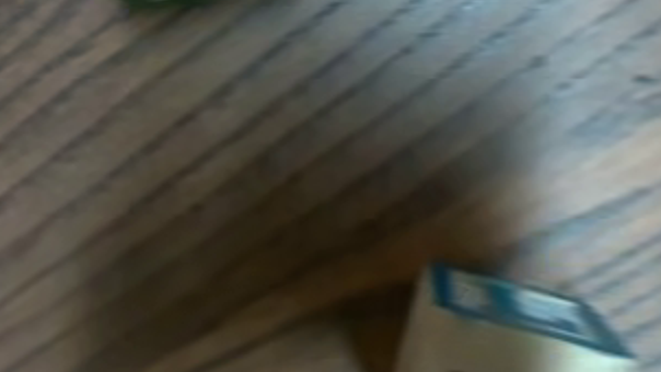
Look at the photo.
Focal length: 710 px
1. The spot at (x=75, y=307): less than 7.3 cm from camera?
no
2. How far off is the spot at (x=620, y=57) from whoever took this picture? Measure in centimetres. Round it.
12
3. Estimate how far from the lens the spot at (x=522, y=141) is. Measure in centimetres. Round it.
12
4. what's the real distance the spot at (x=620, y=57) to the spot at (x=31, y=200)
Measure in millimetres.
106
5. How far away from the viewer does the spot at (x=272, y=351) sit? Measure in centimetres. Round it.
13
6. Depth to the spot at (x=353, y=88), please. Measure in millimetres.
123
